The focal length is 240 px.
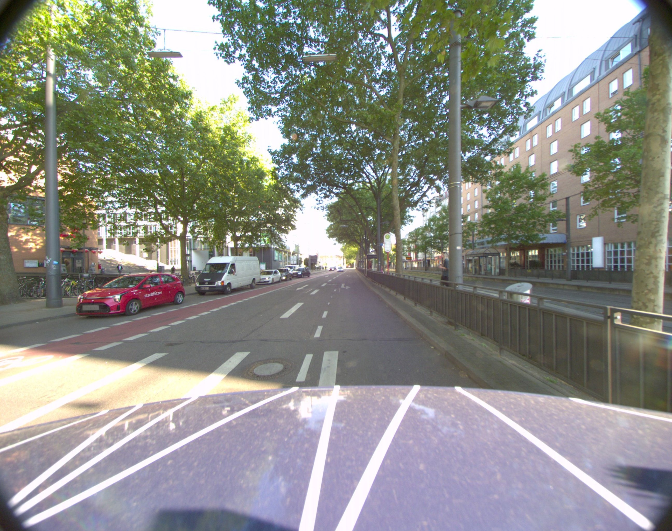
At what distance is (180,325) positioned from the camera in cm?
732

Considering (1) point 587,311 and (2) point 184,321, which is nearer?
(2) point 184,321

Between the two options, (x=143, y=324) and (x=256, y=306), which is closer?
(x=143, y=324)

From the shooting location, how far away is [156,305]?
9458 mm

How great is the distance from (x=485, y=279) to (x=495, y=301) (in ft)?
76.5

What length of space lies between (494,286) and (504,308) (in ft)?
57.7

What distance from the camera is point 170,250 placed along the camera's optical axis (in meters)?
61.9

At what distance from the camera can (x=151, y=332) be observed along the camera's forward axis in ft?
21.6

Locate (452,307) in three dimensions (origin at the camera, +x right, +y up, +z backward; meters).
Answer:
(2.44, -0.84, -5.01)

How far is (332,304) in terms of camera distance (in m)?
10.4

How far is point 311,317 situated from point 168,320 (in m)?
4.96

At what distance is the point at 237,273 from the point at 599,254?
38.6 metres

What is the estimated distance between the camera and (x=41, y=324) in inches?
303

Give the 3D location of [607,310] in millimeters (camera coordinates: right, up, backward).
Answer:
(9792, -1532, -8550)

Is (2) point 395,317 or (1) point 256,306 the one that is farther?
(1) point 256,306

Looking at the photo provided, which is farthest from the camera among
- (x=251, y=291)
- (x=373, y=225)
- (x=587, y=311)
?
(x=373, y=225)

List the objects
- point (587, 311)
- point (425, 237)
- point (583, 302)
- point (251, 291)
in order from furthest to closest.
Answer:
point (425, 237)
point (251, 291)
point (583, 302)
point (587, 311)

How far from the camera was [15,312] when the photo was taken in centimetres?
929

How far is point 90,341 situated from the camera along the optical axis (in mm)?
5937

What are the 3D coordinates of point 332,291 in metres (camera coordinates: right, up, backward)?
(-0.32, -1.55, -15.95)

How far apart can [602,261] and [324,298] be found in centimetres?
3445

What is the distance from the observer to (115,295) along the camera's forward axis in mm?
8075

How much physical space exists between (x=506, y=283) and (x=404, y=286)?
15928 mm
